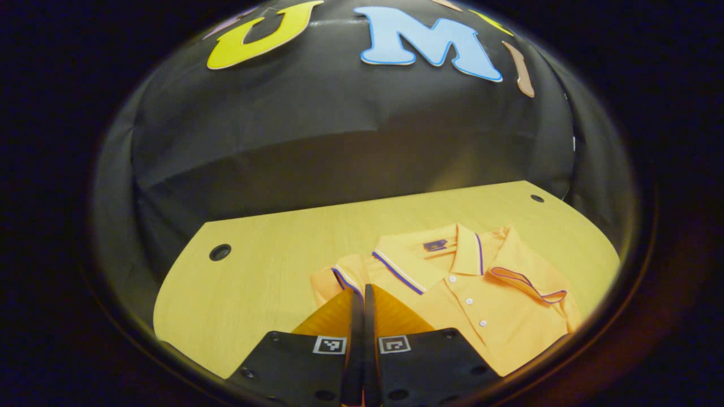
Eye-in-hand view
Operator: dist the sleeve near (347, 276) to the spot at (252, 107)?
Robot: 16.3 in.
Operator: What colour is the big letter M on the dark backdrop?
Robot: The letter M is light blue.
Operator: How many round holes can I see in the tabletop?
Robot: Two holes.
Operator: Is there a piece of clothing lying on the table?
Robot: Yes, a shirt.
